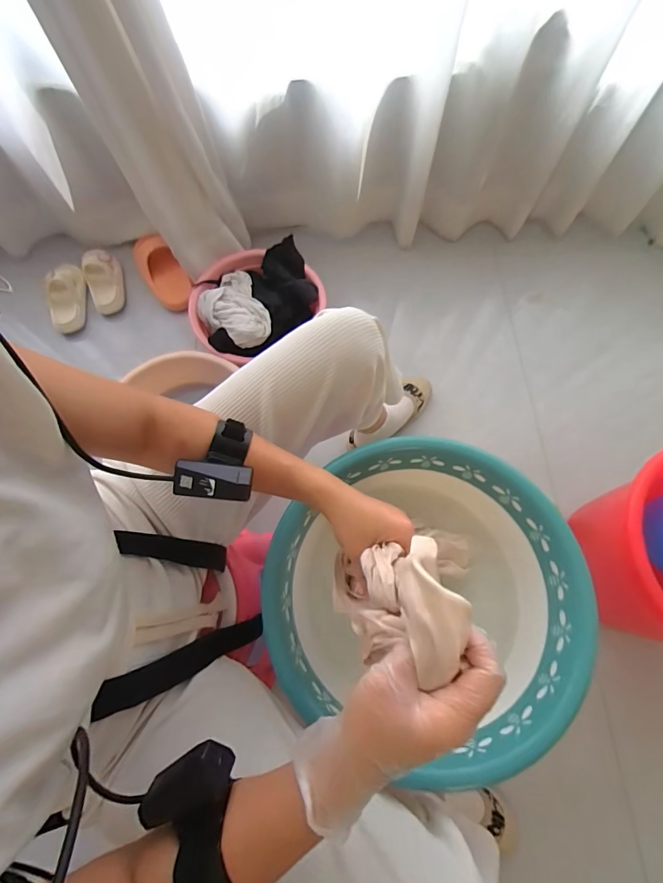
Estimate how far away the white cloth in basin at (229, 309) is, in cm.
90.3
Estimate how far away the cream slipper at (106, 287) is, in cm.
104.6
